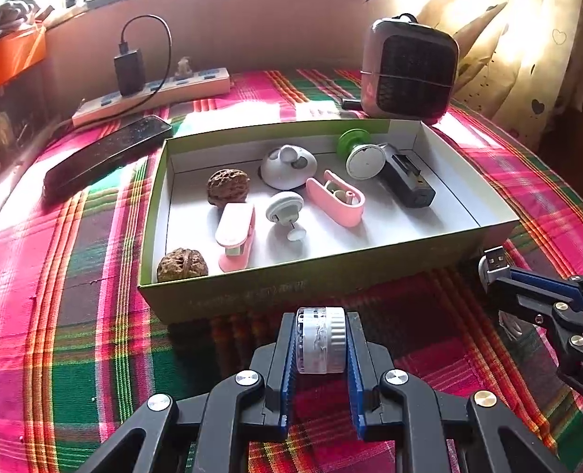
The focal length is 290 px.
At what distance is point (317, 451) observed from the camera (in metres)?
0.103

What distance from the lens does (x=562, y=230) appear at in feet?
0.682

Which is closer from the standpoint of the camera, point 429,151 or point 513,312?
point 513,312

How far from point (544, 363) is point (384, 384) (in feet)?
0.492

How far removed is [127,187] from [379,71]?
0.285m

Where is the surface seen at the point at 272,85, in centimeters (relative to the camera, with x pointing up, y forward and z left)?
(23.8, 41.6, 3.4)

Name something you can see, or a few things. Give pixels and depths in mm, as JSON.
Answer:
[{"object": "box", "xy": [319, 291], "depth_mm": 153}]

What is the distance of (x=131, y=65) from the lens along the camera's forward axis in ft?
1.062

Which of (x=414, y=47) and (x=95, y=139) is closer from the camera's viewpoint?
(x=414, y=47)

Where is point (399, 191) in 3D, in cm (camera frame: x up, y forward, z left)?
(3.6, 21.2, -8.3)

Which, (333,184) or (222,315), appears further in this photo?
(333,184)

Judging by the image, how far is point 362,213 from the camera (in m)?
0.192

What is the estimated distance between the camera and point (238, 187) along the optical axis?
0.626 ft

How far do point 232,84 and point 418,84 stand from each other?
0.285m

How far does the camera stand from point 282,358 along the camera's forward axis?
0.289 feet

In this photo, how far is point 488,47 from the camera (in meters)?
0.445

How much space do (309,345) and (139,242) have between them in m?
0.145

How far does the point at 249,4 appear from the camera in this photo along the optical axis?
16.46 inches
